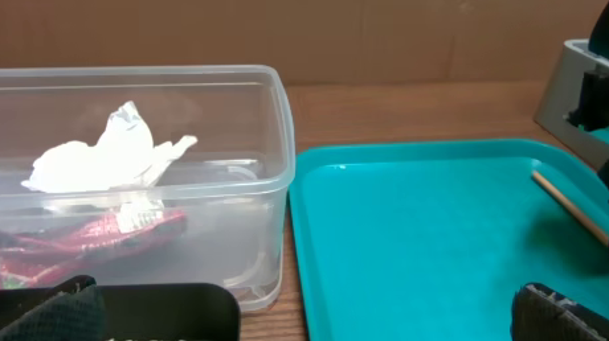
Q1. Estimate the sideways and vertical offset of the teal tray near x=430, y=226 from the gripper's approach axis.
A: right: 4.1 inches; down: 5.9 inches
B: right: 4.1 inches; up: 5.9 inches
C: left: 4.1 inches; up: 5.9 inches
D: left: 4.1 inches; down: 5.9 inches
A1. A

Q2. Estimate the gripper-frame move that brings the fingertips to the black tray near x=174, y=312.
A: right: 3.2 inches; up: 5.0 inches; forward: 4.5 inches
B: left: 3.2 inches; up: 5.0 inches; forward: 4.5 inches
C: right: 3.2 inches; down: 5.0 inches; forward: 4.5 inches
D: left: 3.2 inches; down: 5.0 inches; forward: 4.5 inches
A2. D

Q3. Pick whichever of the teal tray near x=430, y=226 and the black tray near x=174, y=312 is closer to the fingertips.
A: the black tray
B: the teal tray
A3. A

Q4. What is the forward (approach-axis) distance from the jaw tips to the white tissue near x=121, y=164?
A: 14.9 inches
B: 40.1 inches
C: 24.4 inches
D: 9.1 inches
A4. D

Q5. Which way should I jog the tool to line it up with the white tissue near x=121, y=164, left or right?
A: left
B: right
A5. A

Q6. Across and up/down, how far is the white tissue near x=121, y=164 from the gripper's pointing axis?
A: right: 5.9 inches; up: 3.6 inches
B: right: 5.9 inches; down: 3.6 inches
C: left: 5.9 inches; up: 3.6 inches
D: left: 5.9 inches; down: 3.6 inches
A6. D

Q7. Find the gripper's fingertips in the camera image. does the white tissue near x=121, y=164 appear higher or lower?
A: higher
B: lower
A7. A

